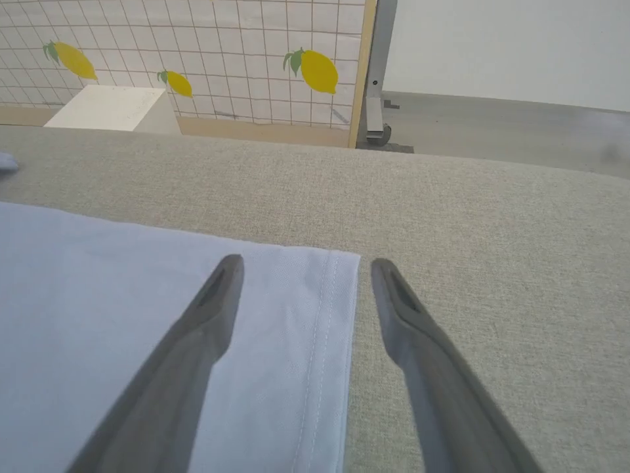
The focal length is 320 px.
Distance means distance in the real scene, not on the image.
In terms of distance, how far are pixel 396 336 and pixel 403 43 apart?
0.90 meters

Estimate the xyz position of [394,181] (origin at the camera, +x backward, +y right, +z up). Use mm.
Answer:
(-266, 64, 44)

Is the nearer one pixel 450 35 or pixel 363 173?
pixel 363 173

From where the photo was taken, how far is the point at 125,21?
2.138ft

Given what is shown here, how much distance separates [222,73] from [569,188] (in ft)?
2.28

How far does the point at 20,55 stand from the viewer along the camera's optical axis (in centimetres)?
73.1

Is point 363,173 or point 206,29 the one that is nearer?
point 363,173

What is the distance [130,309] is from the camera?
0.582ft

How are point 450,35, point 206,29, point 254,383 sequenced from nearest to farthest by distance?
point 254,383 → point 206,29 → point 450,35

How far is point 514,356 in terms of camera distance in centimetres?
17.4

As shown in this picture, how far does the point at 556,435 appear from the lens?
153 mm

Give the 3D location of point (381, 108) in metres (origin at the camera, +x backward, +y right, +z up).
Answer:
(-0.932, 0.189, 0.364)

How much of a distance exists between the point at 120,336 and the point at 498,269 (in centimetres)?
22.6

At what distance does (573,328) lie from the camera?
188 mm

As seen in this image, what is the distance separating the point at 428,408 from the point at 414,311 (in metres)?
0.02

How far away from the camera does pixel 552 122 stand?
917mm

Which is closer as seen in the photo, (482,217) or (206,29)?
(482,217)

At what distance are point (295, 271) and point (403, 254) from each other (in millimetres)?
72

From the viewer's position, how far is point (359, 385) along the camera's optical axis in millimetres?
160

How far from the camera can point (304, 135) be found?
82.5 centimetres

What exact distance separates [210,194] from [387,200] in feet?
0.44

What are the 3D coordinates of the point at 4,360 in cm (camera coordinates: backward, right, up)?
(-15.5, -16.3, -6.5)

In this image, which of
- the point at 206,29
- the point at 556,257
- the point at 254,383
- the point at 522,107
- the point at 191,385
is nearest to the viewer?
the point at 191,385
